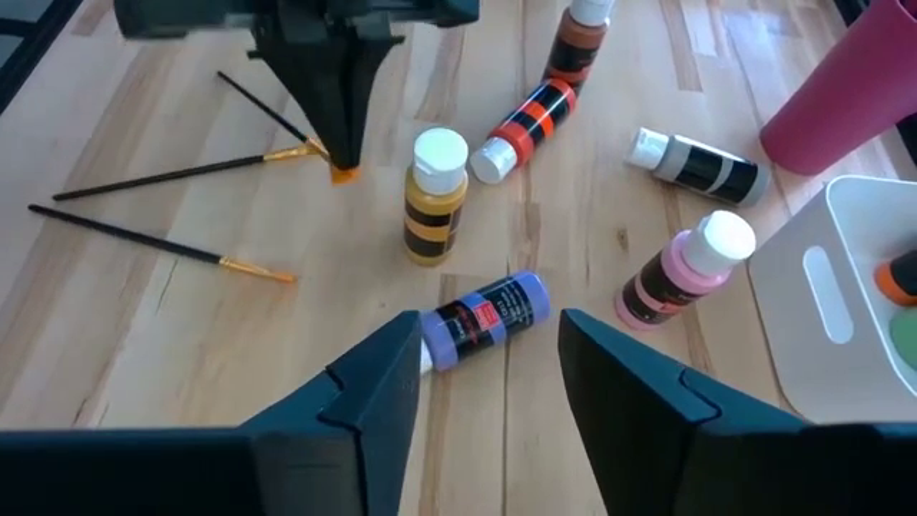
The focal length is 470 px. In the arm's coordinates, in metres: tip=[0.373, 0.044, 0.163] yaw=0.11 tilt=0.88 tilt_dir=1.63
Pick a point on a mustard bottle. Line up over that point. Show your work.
Mustard bottle: at (434, 201)
Where the gripper would land: (456, 440)
Offset right in the picture ≈ -0.016 m
Offset up in the picture ≈ 0.106 m
Picture right, in the arm's axes = (cos(yaw), sin(yaw)) = (cos(0.11), sin(0.11)) = (0.994, 0.110)
Picture up, in the arm's axes = (-sin(yaw), cos(yaw)) = (-0.110, 0.994)
Move = offset right × picture right + offset up × picture up = -0.016 × (0.994, 0.110) + 0.106 × (-0.110, 0.994) = (-0.028, 0.104) m
New position = tip + move = (0.373, 0.044) + (-0.028, 0.104) = (0.345, 0.148) m
Length of the move = √((-0.028)² + 0.104²) = 0.108 m
Lined up to begin with (within 0.02 m)? 0.108 ≥ 0.02, so no
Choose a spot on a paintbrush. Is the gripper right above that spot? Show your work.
Paintbrush: at (188, 171)
Where the gripper would land: (456, 440)
Offset right in the picture ≈ -0.186 m
Offset up in the picture ≈ 0.167 m
Picture right, in the arm's axes = (cos(yaw), sin(yaw)) = (cos(0.11), sin(0.11)) = (0.994, 0.110)
Picture up, in the arm's axes = (-sin(yaw), cos(yaw)) = (-0.110, 0.994)
Move = offset right × picture right + offset up × picture up = -0.186 × (0.994, 0.110) + 0.167 × (-0.110, 0.994) = (-0.203, 0.146) m
New position = tip + move = (0.373, 0.044) + (-0.203, 0.146) = (0.170, 0.190) m
Length of the move = √((-0.203)² + 0.146²) = 0.250 m
Lined up (within 0.02 m)? 0.250 ≥ 0.02, so no
